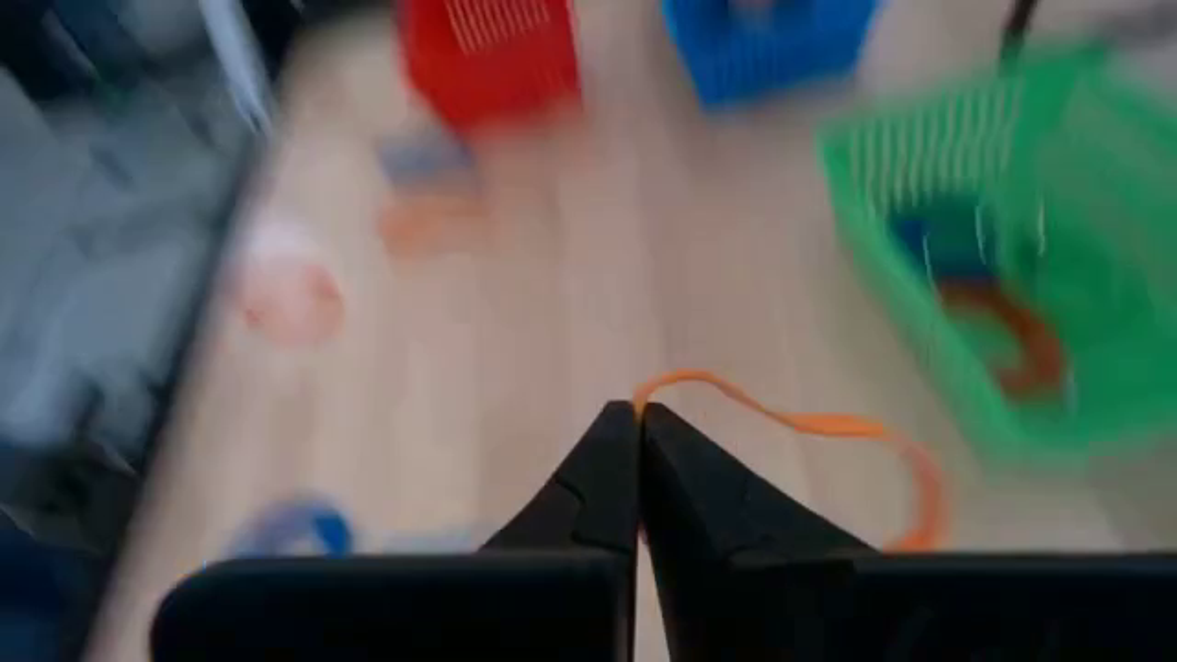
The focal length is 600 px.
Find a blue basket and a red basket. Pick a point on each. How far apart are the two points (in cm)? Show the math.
Blue basket: at (749, 57), depth ≈ 32.4 cm
Red basket: at (488, 46), depth ≈ 34.9 cm
Difference in the image plane ≈ 14.8 cm
Depth difference = 34.9 - 32.4 = 2.5 cm
Straight-line distance = √(difference in the image plane² + depth difference²) = √(14.8² + 2.5²) = 15.0 cm
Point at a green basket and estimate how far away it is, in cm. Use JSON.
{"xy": [1039, 136], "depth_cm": 26.2}
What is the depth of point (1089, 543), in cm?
20.0
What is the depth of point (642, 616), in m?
0.224
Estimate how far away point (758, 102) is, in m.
0.351
